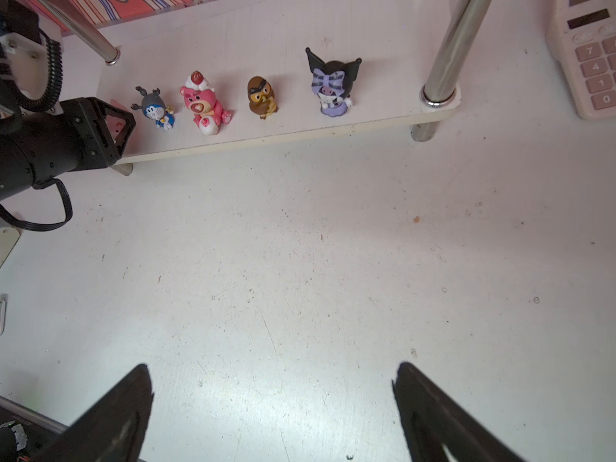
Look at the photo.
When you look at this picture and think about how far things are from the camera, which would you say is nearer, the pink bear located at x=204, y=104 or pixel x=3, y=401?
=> the pink bear located at x=204, y=104
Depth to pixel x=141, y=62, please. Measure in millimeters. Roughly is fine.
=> about 378 millimeters
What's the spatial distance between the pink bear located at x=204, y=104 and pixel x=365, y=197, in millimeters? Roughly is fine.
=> about 223 millimeters
